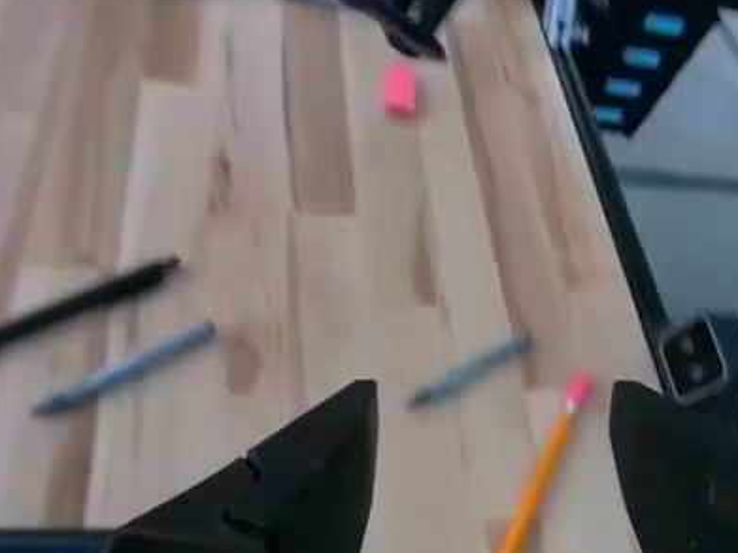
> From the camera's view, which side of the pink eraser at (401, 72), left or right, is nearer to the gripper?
Right
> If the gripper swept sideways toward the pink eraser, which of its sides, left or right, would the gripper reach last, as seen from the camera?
Left
